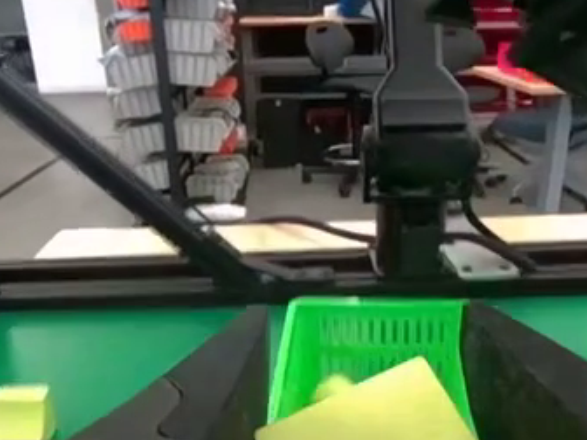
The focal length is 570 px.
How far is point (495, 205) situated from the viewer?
2.634 meters

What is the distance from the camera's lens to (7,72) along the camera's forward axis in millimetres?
384

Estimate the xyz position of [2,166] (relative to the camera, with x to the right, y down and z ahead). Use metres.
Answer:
(-1.593, -0.291, 3.097)

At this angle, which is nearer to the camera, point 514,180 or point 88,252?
point 88,252

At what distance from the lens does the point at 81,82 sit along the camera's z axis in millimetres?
3957

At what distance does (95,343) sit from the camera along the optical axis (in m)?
0.397

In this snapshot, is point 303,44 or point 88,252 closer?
point 88,252

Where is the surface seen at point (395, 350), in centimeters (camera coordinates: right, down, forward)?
(5.9, 7.5, 32.0)

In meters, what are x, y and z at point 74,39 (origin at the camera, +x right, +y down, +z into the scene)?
(-1.497, -1.234, 3.871)

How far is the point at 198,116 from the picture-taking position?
7.619ft

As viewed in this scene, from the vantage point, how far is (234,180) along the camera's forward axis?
98.65 inches

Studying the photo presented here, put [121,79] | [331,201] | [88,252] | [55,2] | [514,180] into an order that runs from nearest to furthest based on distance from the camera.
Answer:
[88,252] < [121,79] < [331,201] < [514,180] < [55,2]

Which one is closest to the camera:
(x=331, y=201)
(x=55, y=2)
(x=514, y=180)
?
(x=331, y=201)

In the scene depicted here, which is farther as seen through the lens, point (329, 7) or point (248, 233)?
point (329, 7)

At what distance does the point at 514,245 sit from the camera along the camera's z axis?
471mm

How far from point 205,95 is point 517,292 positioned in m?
2.154

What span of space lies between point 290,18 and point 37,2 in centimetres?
190.7

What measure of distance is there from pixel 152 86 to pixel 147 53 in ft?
0.404

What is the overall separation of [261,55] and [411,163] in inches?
112.41

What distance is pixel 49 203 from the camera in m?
2.615

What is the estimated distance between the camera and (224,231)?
555 millimetres

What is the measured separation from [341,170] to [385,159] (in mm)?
2678

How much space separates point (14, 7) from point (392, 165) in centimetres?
423.2
